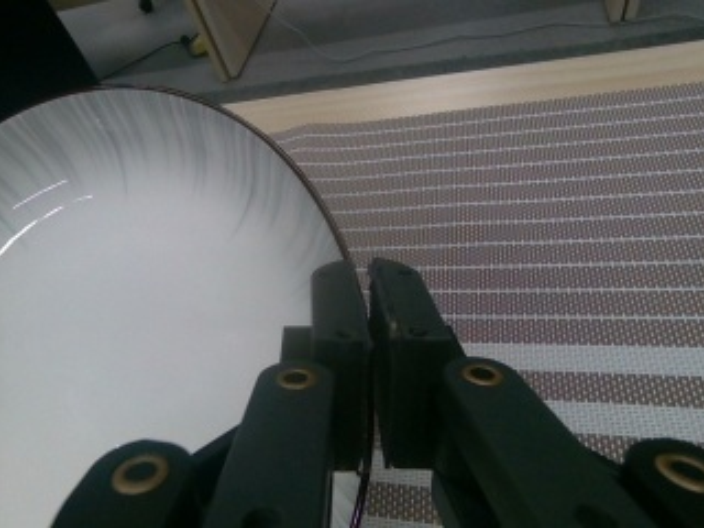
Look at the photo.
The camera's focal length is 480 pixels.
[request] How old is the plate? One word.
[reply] Unknown
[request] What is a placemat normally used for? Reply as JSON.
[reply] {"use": "protecting a table under dishes"}
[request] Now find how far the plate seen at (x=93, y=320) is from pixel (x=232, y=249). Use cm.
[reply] 6.0 cm
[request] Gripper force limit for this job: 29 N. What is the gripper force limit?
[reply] The gripper force limit is 29 N.
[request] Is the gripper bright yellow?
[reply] No, the gripper is dark, close to black.
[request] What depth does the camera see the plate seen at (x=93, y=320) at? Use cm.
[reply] 16.9 cm
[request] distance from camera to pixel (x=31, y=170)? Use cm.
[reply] 16.4 cm
